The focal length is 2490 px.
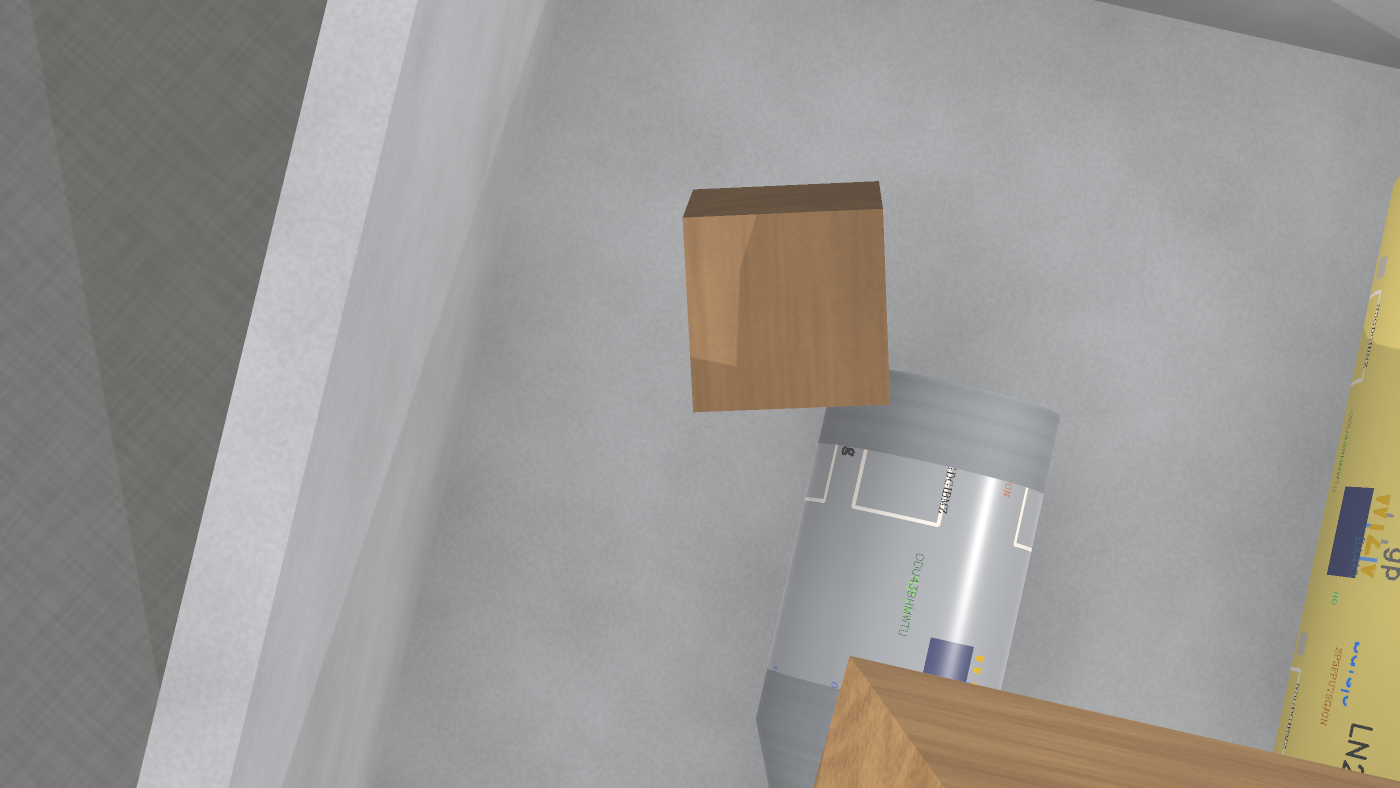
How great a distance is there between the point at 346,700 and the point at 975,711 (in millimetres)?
108

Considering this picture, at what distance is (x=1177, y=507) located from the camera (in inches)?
19.18

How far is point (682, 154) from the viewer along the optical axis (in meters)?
0.492

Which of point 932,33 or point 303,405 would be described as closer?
point 303,405

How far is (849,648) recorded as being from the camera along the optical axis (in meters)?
0.444

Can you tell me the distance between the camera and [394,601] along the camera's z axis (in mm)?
449

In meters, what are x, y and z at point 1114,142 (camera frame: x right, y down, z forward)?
(0.082, -0.050, 0.492)

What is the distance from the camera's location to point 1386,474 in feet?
1.412

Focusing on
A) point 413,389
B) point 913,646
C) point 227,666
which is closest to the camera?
point 227,666

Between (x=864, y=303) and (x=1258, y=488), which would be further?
(x=1258, y=488)

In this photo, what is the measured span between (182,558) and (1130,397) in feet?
0.619

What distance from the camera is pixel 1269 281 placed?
490 millimetres

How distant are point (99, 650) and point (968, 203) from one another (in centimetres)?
19.2

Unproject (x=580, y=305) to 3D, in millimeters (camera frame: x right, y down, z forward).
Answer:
(-23, -17, 490)

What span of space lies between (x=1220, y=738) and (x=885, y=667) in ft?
0.408

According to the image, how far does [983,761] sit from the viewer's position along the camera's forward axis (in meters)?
0.343

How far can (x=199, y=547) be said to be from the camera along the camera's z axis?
32.0cm
